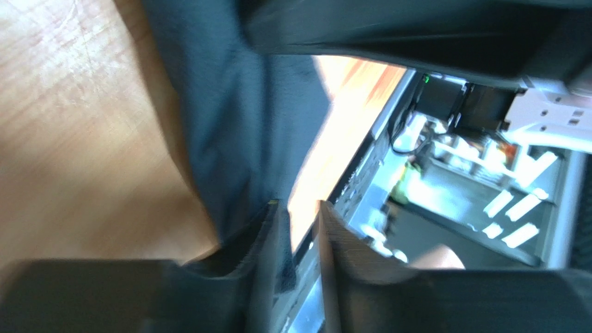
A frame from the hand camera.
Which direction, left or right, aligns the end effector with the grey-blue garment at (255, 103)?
left
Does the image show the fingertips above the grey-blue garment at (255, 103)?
no
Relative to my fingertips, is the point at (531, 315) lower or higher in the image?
lower
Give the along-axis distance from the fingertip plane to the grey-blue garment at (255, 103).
about 0.4 inches
